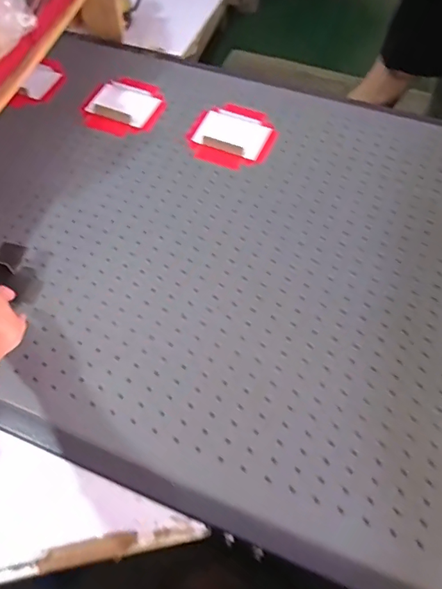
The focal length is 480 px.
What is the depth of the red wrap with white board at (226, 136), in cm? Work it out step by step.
Endpoints: (185, 136), (278, 136)
Physical size ≈ 17.6 cm
Size in pixels = 278 − 185 = 93 px
Depth = focal length × physical size ÷ size in pixels = 480 × 17.6 ÷ 93 = 90.8 cm
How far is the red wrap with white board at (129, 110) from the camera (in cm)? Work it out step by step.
Endpoints: (81, 106), (166, 106)
Physical size ≈ 17.1 cm
Size in pixels = 166 − 81 = 85 px
Depth = focal length × physical size ÷ size in pixels = 480 × 17.1 ÷ 85 = 96.6 cm
